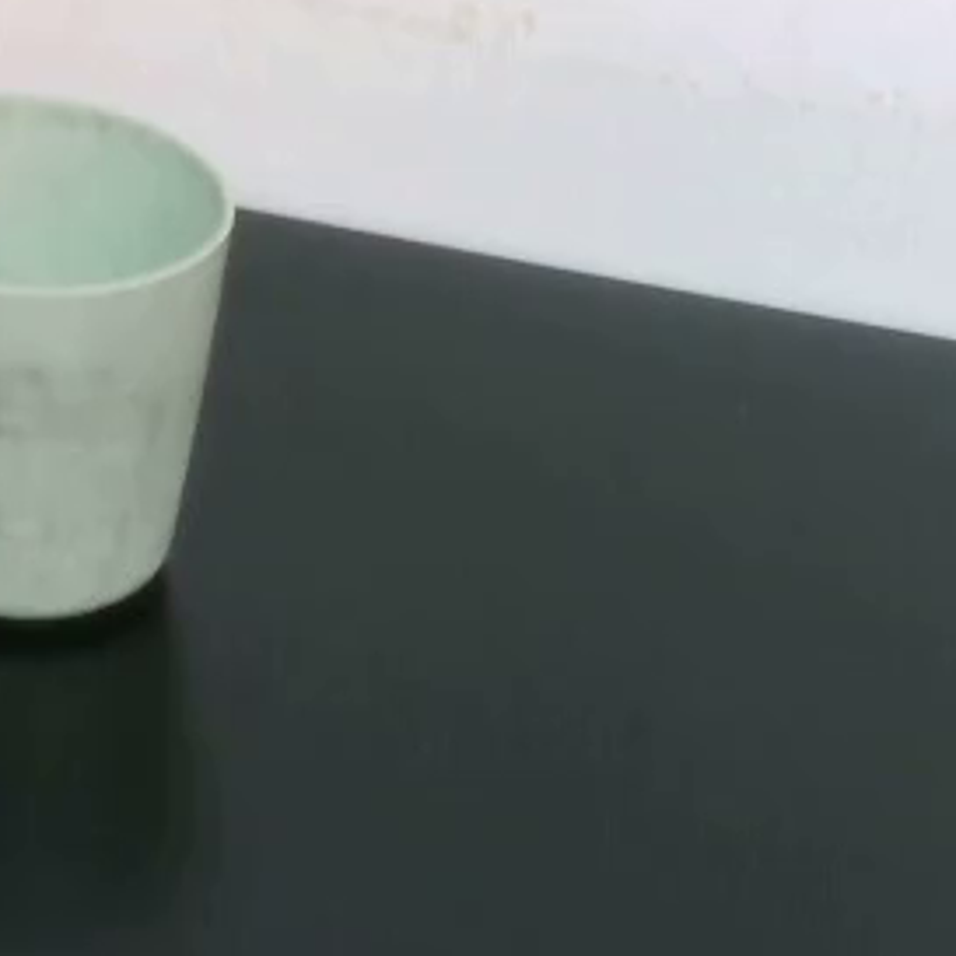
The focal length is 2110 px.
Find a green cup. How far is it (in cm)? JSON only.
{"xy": [15, 341], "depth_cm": 39.9}
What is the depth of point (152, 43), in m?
0.598
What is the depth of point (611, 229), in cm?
63.2
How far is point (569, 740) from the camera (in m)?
0.464
